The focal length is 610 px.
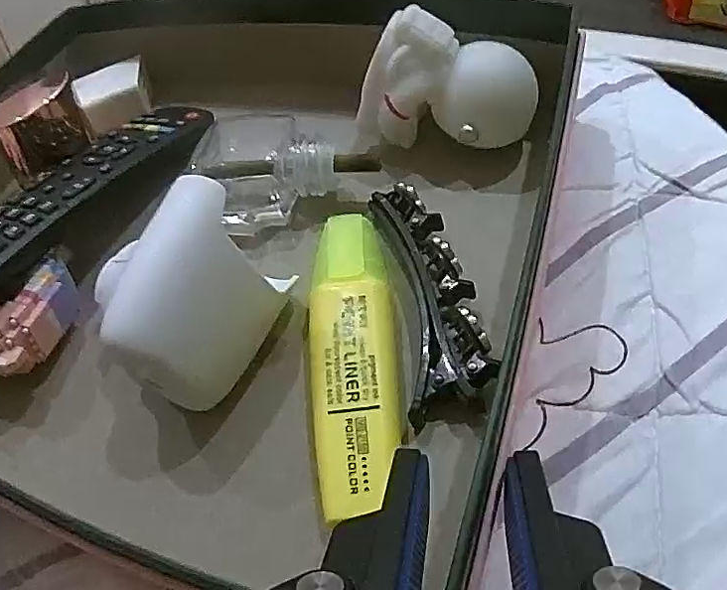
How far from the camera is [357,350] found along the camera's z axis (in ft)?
0.580

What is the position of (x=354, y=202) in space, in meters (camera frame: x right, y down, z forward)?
(-0.004, -0.036, 0.234)

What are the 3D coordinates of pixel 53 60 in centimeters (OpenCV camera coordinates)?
(-18.0, -13.1, 29.8)

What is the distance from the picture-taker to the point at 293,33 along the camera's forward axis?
26.8 centimetres

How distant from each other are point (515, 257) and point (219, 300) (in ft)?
0.335

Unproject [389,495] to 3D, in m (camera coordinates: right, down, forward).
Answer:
(0.004, 0.033, 0.099)

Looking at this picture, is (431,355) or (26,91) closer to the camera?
(431,355)

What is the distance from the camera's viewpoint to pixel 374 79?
22.5 cm

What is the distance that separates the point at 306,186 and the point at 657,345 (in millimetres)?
136

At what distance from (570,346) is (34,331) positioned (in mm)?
183

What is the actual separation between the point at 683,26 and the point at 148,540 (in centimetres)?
110.3

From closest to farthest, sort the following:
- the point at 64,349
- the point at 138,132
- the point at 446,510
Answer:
the point at 446,510, the point at 64,349, the point at 138,132

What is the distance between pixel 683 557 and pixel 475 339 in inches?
3.41

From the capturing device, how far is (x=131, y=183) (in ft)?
0.788

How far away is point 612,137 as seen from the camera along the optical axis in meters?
0.245

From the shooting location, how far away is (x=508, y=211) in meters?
0.223

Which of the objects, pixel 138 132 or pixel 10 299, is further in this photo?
pixel 138 132

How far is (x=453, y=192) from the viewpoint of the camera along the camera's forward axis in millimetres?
234

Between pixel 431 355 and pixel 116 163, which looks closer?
pixel 431 355

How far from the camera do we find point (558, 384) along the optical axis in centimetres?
17.8

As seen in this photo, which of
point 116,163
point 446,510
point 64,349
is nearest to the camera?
point 446,510

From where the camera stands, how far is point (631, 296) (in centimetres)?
19.4

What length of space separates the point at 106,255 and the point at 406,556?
19.8 centimetres
